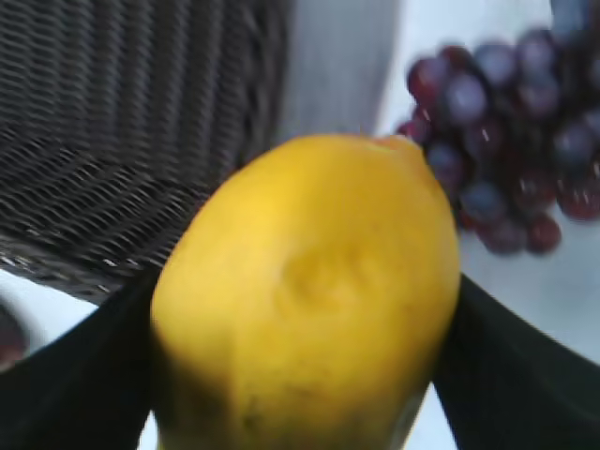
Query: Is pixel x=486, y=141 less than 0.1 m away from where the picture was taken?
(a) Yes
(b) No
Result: (b)
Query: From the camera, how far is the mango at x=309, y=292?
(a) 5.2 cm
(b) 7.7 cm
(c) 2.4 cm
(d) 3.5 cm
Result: (b)
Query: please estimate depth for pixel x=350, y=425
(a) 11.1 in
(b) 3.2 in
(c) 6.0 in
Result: (b)
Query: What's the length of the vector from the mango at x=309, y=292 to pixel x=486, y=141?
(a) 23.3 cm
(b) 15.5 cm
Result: (b)
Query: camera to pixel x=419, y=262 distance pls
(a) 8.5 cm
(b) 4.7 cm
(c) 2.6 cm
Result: (a)
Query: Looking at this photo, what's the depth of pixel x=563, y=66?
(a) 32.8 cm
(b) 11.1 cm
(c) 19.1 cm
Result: (c)
